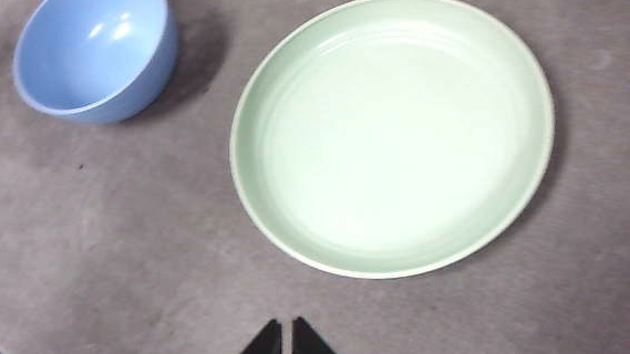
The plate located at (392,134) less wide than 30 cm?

yes

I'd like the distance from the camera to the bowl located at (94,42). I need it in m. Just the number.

0.438

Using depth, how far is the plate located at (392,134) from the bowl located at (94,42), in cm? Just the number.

27.6

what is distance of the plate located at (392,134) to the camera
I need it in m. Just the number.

0.341

